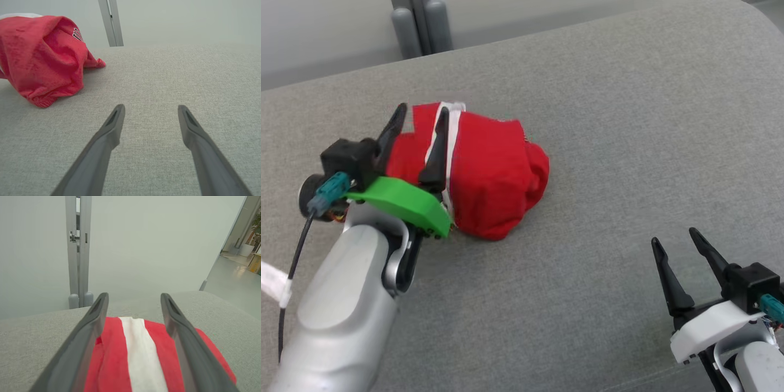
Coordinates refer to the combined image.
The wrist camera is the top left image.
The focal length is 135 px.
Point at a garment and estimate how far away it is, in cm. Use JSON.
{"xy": [40, 54], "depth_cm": 17.3}
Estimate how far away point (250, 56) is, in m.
0.317
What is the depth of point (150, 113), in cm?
19.4
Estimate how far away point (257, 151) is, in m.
0.151
